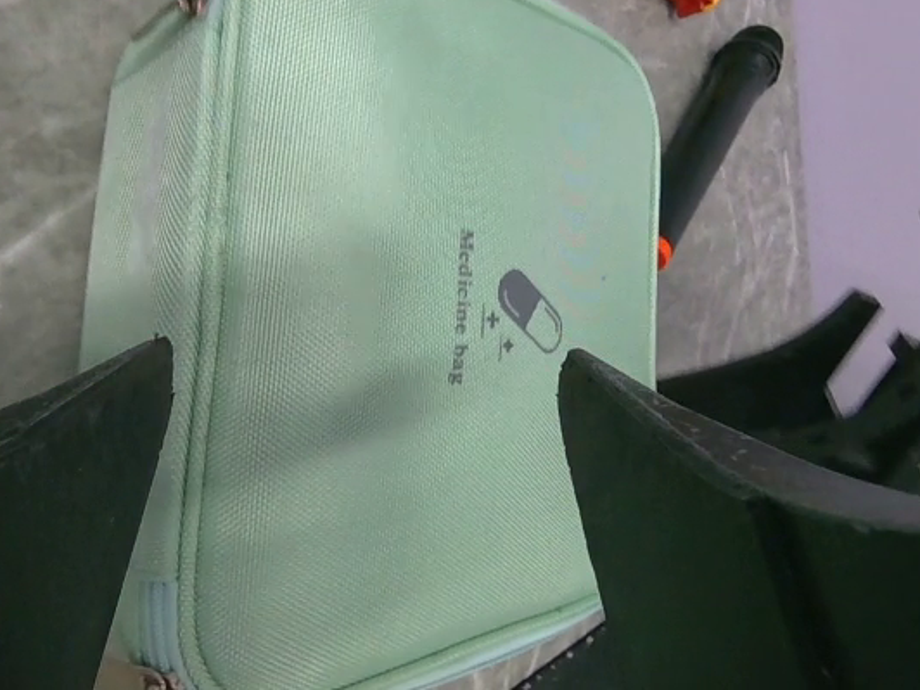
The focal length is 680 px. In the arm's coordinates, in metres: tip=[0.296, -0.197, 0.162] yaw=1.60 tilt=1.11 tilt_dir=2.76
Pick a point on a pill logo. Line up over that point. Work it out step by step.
Pill logo: at (524, 305)
Going straight down, the gripper lands at: (260, 353)
Gap right in the image ~ 0.107 m
Gap up in the image ~ 0.017 m
Image right, in the arm's axes = (cos(yaw), sin(yaw)) = (cos(1.60), sin(1.60)) = (-0.029, 1.000)
Image up, in the arm's axes = (-sin(yaw), cos(yaw)) = (-1.000, -0.029)
Move = gap right * image right + gap up * image up = 0.107 * (-0.029, 1.000) + 0.017 * (-1.000, -0.029) = (-0.020, 0.107) m
Target = tip + move = (0.296, -0.197) + (-0.020, 0.107) = (0.276, -0.090) m
Distance to move = sqrt((-0.020)**2 + 0.107**2) = 0.109 m
Already lined up (within 0.02 m)? 0.109 >= 0.02, so no
